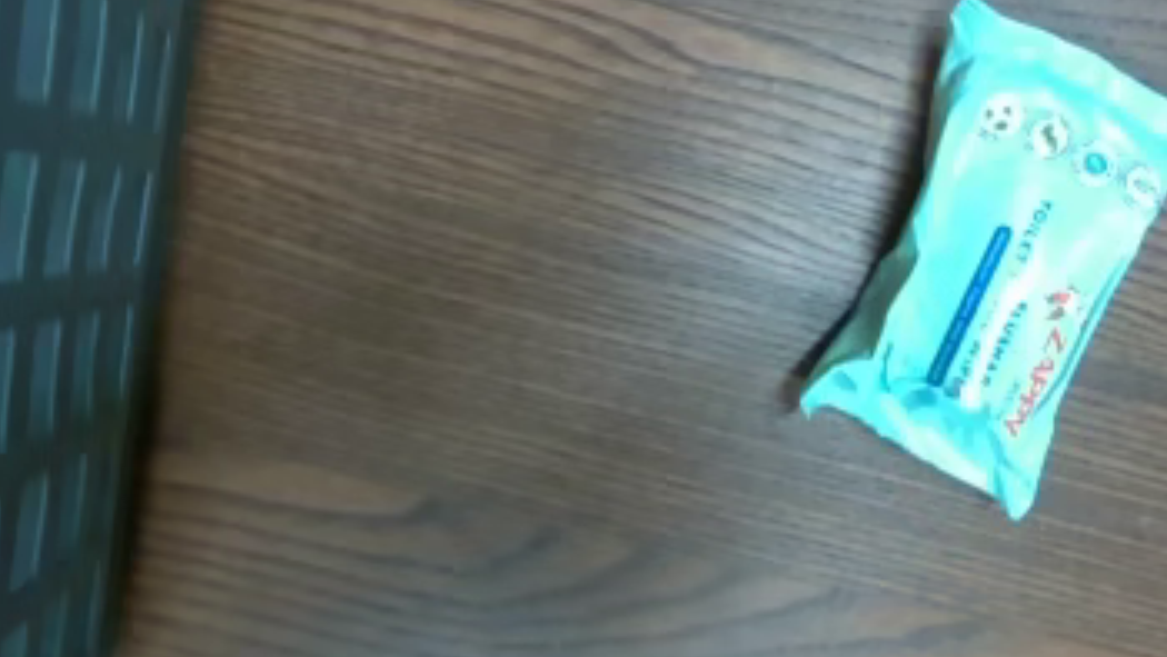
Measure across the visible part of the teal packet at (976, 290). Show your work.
Actual span ≈ 12.4 cm
Edges: (901, 446), (1092, 53)
Span in the image = √((1092 - 901)² + (446 - 53)²) = 437 px
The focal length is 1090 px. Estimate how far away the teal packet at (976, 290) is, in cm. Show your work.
Depth = focal length × actual span / span in the image = 1090 × 12.4 / 437 = 30.9 cm
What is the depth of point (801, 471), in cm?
34.6
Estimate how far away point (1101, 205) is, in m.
0.303
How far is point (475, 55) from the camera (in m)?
0.326
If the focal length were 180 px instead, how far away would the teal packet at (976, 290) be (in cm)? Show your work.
Depth = focal length × actual span / span in the image = 180 × 12.4 / 437 = 5.1 cm
